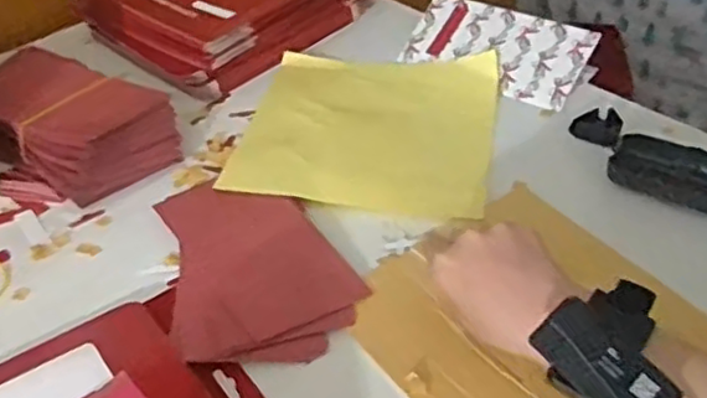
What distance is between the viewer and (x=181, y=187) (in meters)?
0.622

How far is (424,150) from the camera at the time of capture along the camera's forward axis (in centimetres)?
62.7

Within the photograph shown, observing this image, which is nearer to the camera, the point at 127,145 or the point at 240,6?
the point at 127,145

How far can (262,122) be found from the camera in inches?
26.95

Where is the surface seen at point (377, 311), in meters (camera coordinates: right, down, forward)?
(0.016, 0.078, 0.518)

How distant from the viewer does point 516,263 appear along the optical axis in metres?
0.437

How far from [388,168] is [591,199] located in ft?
0.524

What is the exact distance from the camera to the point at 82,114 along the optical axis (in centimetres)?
63.0

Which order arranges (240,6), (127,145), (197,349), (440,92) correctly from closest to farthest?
(197,349)
(127,145)
(440,92)
(240,6)

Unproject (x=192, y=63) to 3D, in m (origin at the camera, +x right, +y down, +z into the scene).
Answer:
(-0.151, -0.126, 0.712)

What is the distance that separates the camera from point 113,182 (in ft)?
2.030

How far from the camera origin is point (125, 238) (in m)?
0.584

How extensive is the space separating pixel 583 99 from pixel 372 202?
0.754 ft

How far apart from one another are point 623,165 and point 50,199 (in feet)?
1.522

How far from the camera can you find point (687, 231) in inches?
22.11

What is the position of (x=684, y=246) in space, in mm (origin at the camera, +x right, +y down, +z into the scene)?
(240, 35, 555)

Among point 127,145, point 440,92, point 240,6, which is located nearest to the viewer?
point 127,145

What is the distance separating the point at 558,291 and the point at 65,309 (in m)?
0.343

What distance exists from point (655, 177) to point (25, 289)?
482 millimetres

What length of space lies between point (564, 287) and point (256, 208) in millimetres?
253

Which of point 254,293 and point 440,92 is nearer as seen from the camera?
point 254,293

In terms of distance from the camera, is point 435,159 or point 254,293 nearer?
point 254,293

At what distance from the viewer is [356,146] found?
0.632 m
